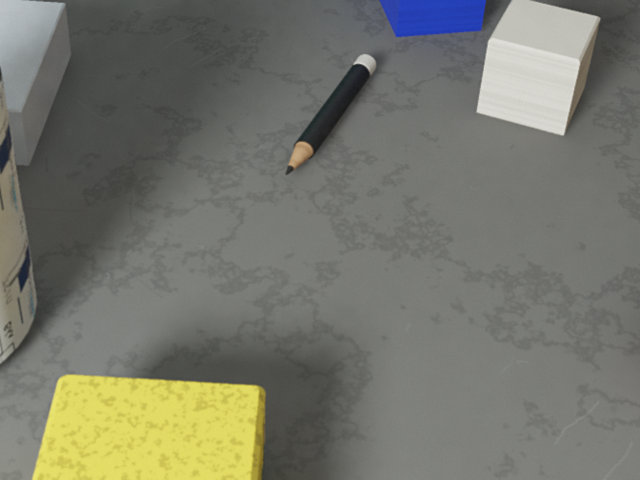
Looking through the camera, the pen near x=331, y=111 is about 53.3 cm away.
Seen from the camera, the block near x=537, y=65 lies at a depth of 52.4 cm.
The point at x=8, y=9 is farther from the camera than the point at x=586, y=278 by 7.3 cm.
The depth of the point at x=208, y=272 is 46.7 cm.
Looking at the point at x=181, y=165 and the point at x=89, y=469, the camera sits closer to the point at x=89, y=469.
The distance separating the pen near x=331, y=111 and the point at x=506, y=398 is roughly 16.7 cm.
